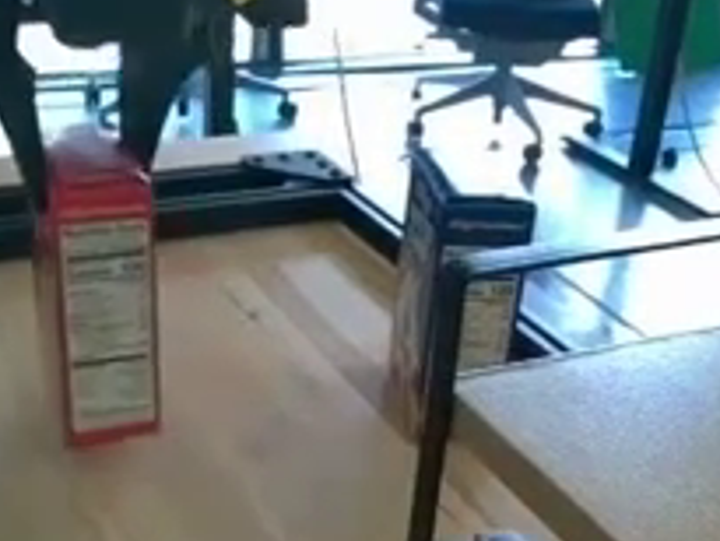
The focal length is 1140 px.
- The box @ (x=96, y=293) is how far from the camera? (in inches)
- 19.3 inches
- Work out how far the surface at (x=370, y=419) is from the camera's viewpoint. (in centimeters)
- 56.2 centimeters
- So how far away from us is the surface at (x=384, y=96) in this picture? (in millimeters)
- 3681 millimeters
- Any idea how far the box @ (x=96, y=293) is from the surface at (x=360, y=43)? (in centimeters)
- 327.7 centimeters
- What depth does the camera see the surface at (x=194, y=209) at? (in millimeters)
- 760 millimeters
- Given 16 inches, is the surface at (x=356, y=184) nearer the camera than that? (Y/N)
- N
